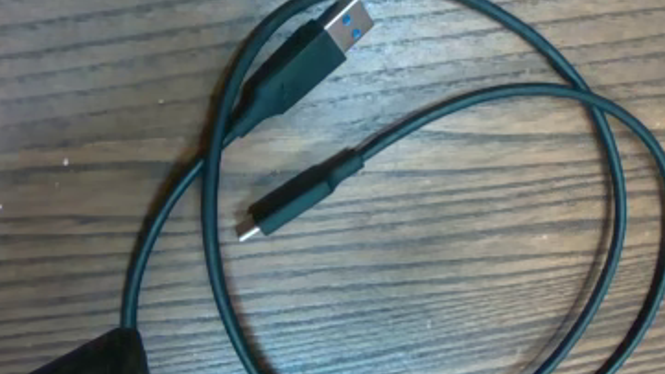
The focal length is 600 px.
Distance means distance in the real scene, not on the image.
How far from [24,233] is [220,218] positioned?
0.05 meters

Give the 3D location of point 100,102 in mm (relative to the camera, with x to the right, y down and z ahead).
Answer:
(-61, -23, 171)

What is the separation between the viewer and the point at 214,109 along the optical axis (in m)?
0.17

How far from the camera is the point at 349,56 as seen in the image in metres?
0.18

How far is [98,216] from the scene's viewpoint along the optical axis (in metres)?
0.18

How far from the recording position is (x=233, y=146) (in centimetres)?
17.8

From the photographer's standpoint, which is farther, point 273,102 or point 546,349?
point 546,349

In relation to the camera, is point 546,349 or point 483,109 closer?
point 483,109

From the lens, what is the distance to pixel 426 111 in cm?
18.2

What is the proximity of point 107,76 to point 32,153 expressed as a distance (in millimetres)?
28

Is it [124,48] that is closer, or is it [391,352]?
[124,48]

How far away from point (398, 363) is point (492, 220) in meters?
0.06

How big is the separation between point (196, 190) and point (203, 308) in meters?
0.04

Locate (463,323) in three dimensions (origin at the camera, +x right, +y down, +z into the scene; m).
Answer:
(0.044, 0.046, 0.199)

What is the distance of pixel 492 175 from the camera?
0.19 m

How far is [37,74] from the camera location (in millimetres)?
168

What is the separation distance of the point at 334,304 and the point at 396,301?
0.02 m

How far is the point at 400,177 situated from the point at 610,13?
89 millimetres

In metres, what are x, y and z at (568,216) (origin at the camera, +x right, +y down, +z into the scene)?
(0.081, 0.010, 0.196)

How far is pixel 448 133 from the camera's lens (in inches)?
7.28

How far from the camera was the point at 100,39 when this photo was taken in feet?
0.55
